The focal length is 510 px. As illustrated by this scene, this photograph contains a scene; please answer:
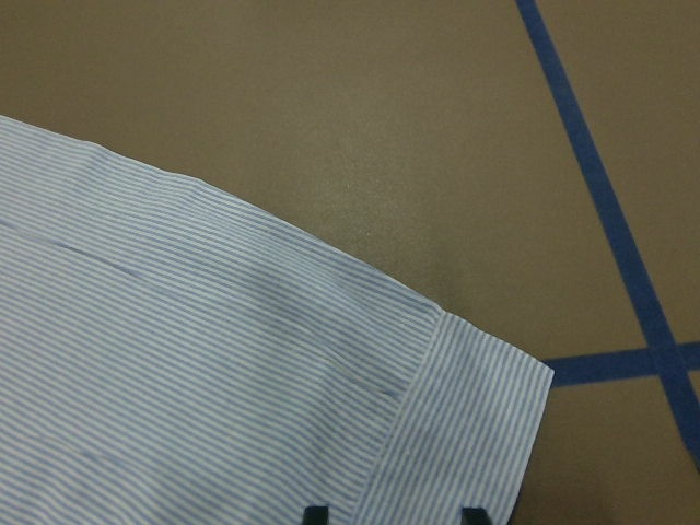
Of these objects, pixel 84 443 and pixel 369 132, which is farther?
pixel 369 132

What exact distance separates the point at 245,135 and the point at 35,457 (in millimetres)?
155

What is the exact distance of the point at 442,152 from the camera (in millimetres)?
226

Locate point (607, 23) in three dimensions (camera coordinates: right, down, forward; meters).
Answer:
(0.130, -0.120, 0.255)

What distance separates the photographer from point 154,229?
214 mm

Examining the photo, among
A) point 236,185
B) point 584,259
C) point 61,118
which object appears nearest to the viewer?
point 584,259

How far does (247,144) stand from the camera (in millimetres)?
237

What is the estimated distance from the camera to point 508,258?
198mm

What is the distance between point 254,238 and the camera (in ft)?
0.679

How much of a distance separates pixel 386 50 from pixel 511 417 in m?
0.188

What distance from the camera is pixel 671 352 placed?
0.176 m

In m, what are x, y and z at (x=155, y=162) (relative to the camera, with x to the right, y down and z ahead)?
(-0.091, -0.046, 0.237)

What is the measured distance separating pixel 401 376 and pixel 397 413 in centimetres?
1.3

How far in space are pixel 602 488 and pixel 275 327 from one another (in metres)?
0.122

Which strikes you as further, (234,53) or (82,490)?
(234,53)

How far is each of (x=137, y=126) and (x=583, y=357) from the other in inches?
8.76

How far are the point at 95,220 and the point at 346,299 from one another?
119 millimetres

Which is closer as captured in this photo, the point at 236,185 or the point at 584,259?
the point at 584,259

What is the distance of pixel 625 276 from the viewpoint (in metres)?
0.191

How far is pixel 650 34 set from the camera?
25.0cm

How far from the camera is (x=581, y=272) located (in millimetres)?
193

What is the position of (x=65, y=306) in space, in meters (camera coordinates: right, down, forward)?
(-0.115, 0.018, 0.202)

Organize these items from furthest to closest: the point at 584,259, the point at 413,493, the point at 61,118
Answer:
the point at 61,118 > the point at 584,259 > the point at 413,493
